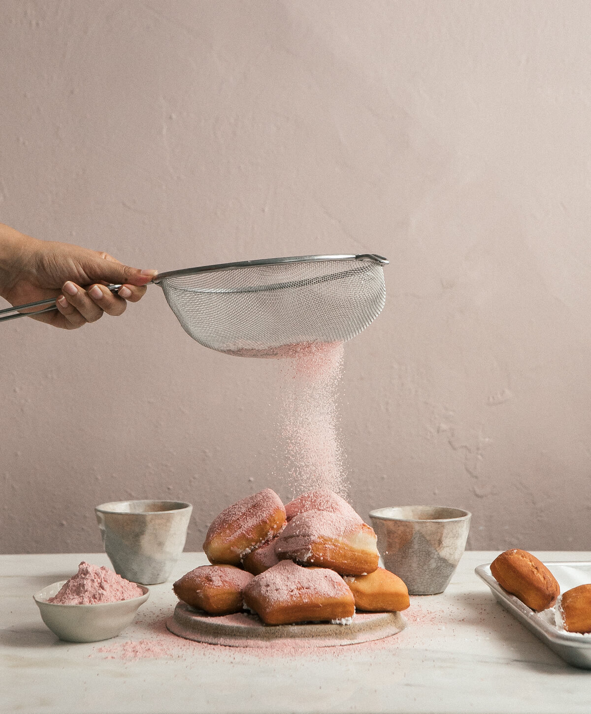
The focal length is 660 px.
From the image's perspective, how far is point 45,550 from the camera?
1455 mm

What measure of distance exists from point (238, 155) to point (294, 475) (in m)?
0.71

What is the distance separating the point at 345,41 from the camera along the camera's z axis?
4.83 ft

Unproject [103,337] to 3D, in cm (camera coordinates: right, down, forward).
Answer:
(-42, -4, 145)

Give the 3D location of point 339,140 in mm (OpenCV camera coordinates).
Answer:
(98, -481, 1474)

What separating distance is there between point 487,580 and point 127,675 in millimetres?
454

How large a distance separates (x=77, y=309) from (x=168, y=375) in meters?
0.48

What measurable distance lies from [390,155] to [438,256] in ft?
0.81

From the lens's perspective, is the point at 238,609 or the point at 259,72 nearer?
the point at 238,609

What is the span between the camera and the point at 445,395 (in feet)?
4.89

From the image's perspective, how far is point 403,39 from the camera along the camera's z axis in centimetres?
148

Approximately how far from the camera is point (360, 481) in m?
1.47

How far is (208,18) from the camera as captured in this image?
1460mm

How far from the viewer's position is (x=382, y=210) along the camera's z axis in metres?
1.47

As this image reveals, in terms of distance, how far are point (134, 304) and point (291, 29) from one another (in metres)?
0.70

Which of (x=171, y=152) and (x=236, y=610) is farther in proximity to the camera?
(x=171, y=152)

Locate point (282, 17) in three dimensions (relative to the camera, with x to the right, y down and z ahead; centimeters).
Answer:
(-3, -75, 146)

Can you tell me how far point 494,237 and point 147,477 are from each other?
3.08 ft

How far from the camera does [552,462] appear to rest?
1506mm

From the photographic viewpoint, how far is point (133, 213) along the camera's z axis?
4.77ft

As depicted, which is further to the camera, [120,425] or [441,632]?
[120,425]
